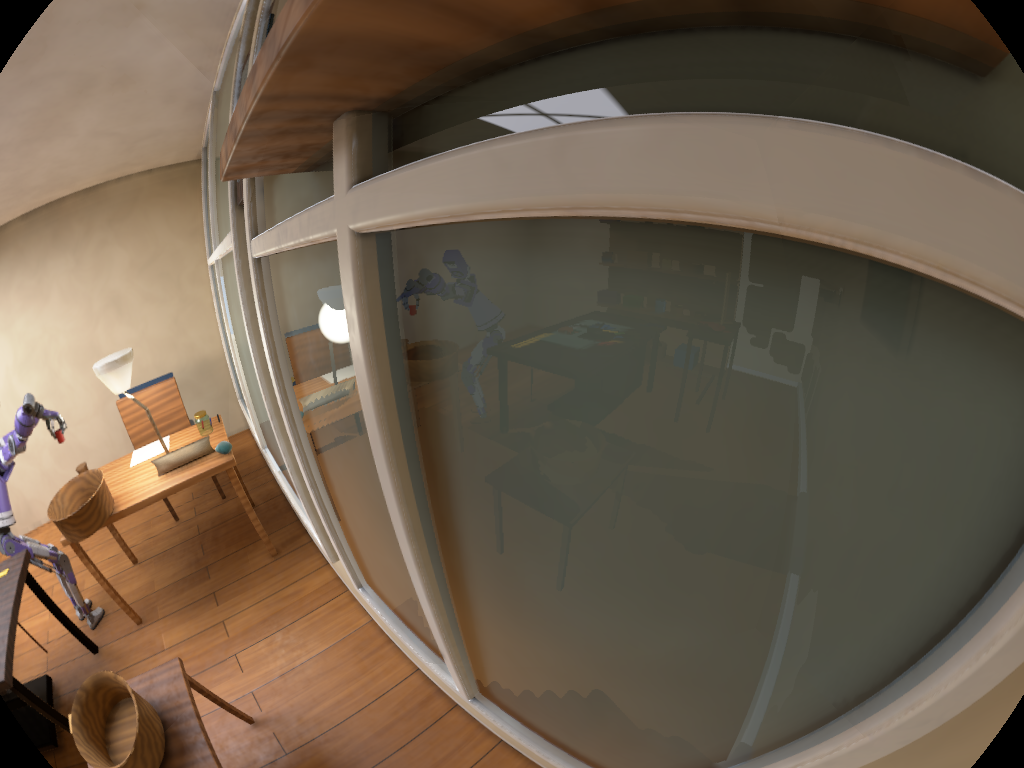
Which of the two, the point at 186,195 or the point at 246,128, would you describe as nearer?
the point at 246,128

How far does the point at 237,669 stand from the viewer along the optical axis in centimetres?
95.7

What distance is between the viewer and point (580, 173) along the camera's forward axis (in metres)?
0.107

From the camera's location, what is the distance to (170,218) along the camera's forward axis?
188.3 centimetres

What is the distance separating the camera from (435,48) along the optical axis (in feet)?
0.394

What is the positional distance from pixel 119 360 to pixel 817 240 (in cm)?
209.2

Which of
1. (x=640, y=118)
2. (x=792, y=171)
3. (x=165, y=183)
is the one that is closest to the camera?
(x=792, y=171)

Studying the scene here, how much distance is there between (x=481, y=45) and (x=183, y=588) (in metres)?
2.652

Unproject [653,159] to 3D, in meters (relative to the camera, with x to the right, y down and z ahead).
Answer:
(0.043, -0.069, 0.090)

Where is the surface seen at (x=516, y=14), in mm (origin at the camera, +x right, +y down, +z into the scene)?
(2, -154, 94)

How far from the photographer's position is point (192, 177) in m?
1.906

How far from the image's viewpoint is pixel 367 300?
246 mm

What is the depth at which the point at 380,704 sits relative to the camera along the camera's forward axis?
996mm

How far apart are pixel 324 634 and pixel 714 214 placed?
1.970m

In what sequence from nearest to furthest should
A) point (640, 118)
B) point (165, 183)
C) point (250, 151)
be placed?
point (640, 118) < point (250, 151) < point (165, 183)

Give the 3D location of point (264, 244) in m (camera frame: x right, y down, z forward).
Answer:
(-0.358, -0.202, 0.410)

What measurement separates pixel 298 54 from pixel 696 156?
176mm

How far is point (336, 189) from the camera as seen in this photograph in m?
0.220

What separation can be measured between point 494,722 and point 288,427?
789 millimetres

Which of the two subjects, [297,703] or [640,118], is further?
[297,703]

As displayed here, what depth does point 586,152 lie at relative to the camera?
0.337ft

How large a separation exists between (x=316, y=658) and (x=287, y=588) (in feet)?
1.607

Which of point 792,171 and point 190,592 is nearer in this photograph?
point 792,171
